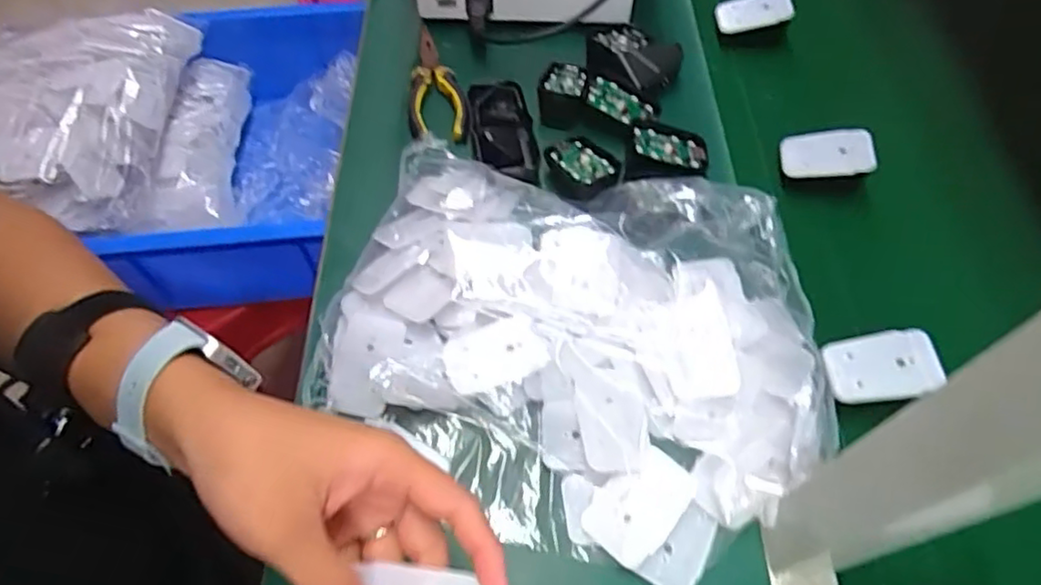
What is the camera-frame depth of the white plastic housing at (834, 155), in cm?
53.9
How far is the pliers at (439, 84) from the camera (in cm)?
60.4
